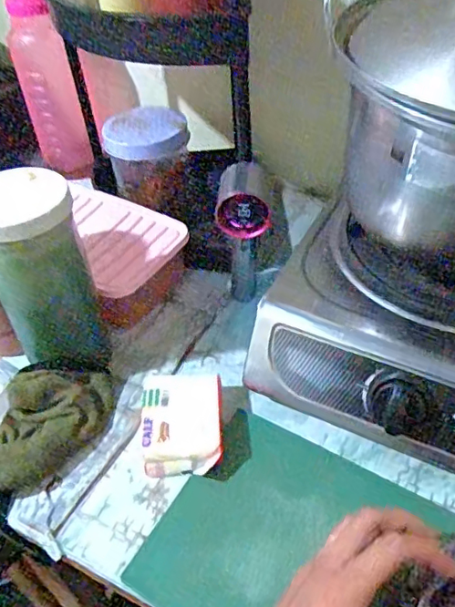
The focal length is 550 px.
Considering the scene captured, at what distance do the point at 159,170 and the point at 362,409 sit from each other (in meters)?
0.413

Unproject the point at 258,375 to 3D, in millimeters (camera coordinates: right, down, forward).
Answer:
(29, 68, 517)

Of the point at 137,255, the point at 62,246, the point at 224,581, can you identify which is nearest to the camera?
the point at 224,581

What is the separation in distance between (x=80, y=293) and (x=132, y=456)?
166mm

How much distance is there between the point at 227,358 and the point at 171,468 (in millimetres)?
149

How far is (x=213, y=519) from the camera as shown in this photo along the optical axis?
462 mm

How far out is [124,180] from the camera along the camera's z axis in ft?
2.361

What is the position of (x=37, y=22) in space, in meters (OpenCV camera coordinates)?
(-0.270, -0.401, 0.777)

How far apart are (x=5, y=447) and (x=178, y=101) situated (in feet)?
1.846

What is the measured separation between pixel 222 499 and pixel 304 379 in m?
0.128

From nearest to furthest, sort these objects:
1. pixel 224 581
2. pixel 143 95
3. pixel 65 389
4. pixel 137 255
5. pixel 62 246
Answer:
pixel 224 581, pixel 62 246, pixel 65 389, pixel 137 255, pixel 143 95

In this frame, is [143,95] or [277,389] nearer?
[277,389]

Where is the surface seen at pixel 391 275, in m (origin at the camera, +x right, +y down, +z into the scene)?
(0.152, -0.026, 0.511)

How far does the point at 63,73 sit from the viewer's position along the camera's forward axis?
2.742ft

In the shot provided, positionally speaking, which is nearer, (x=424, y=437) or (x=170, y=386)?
(x=424, y=437)

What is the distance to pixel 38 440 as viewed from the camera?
1.680 feet

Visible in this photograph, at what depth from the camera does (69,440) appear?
20.35 inches

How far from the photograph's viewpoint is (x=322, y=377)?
496 millimetres

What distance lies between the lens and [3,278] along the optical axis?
1.570ft

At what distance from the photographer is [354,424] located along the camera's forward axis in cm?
48.9

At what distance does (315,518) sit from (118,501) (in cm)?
17.3

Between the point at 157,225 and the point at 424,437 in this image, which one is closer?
the point at 424,437

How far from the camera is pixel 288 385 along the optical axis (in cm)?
50.8
